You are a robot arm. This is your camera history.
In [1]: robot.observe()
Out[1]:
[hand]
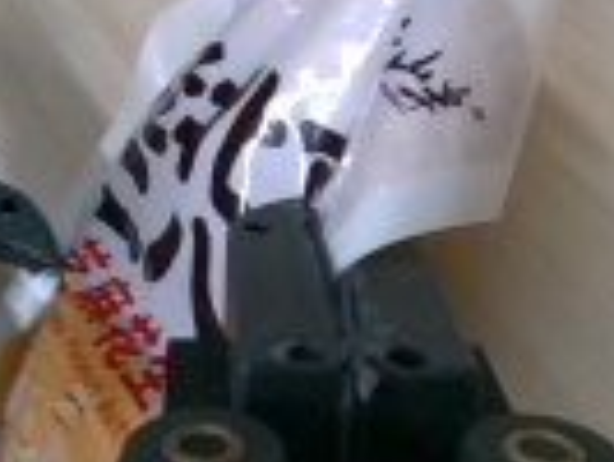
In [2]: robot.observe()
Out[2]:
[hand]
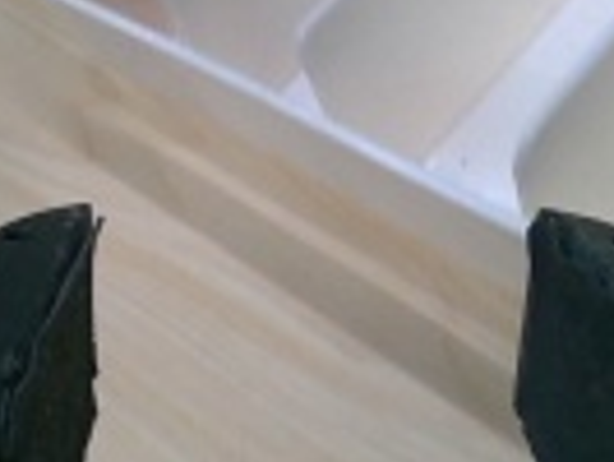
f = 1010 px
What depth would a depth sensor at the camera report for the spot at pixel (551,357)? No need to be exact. 9cm.
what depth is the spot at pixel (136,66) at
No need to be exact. 28cm.
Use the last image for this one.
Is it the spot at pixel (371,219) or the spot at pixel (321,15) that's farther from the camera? The spot at pixel (371,219).
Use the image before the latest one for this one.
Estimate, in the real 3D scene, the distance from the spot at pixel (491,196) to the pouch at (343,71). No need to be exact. 2cm.
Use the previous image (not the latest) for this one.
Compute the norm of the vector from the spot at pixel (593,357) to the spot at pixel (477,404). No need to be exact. 5cm.
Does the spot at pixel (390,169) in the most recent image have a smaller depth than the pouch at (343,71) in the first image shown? No.
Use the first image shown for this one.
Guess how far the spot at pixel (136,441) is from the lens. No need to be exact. 7cm.
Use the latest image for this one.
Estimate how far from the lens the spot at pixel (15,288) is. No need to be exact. 8cm.
